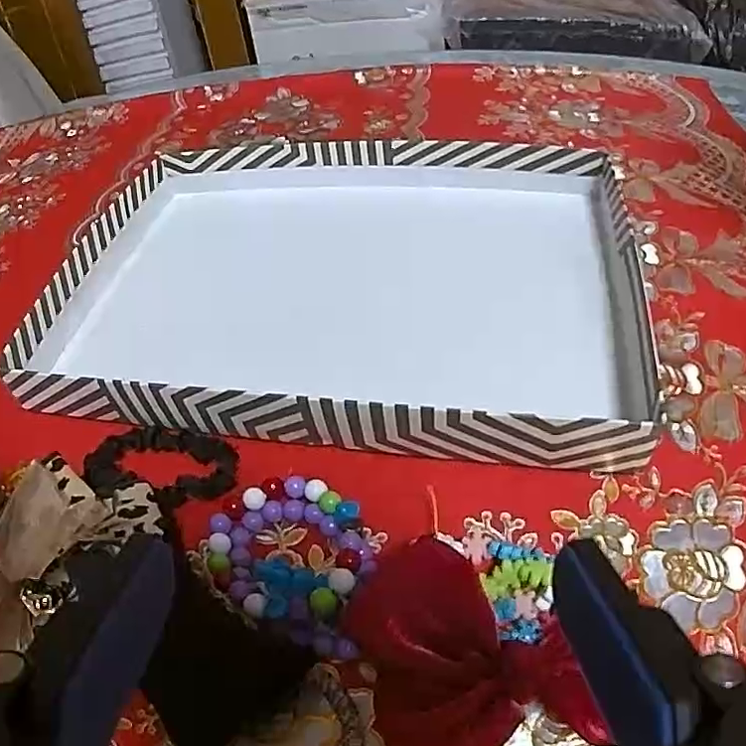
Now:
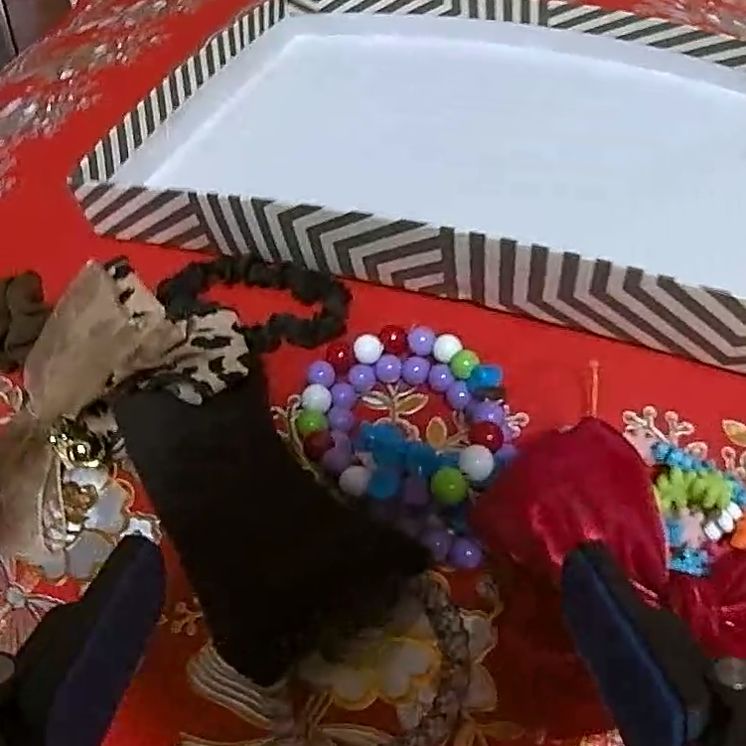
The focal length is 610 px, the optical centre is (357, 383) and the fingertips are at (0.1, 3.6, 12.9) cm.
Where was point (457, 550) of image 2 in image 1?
[339, 647]
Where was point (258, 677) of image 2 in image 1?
out of view
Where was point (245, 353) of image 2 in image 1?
[160, 517]
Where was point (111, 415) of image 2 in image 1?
[63, 570]
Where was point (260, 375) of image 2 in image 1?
[174, 529]
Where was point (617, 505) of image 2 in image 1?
[452, 600]
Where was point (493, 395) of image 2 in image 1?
[353, 525]
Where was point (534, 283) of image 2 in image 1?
[378, 429]
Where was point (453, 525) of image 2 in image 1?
[333, 630]
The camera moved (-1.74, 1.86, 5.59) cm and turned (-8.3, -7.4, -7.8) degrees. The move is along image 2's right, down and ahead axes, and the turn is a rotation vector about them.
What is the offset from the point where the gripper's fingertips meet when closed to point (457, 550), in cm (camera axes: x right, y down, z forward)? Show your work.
Match in image 1: (339, 647)
Lens distortion: too large to triangulate
Estimated depth ≈ 16.0 cm
Right of the camera ≈ 2.7 cm
Down from the camera ≈ 4.6 cm
From the fingertips = (right, down, depth) − fingertips = (2.7, 4.6, 16.0) − (0.1, 3.6, 12.9) = (2.6, 1.0, 3.1) cm
Would closing now pinch that exact spot? no
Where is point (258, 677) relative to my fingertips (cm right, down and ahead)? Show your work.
Match in image 1: out of view, so can't triangulate
Estimated depth ≈ 13.1 cm
Right of the camera ≈ -2.3 cm
Down from the camera ≈ 7.0 cm
From the fingertips = (right, down, depth) − fingertips = (-2.3, 7.0, 13.1) − (0.1, 3.6, 12.9) = (-2.4, 3.4, 0.2) cm
Would closing now pinch that exact spot? no
